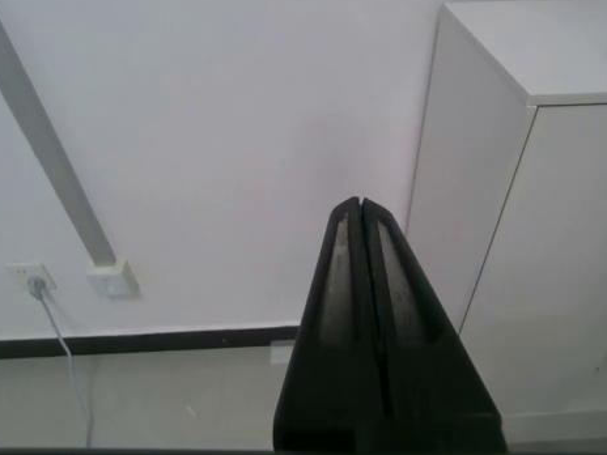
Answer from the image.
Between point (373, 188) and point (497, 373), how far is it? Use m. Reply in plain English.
approx 0.330m
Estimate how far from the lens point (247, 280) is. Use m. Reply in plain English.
The camera is 0.839m from point (247, 280).
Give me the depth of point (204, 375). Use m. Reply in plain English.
I'd say 0.933m.
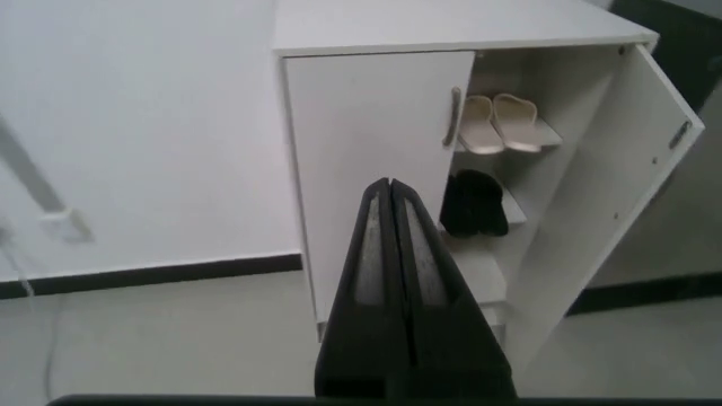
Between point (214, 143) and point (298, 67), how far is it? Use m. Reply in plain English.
approx 0.423m
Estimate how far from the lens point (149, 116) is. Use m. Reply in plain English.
The camera is 0.712m from point (149, 116).
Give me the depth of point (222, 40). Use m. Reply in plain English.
I'd say 0.642m.
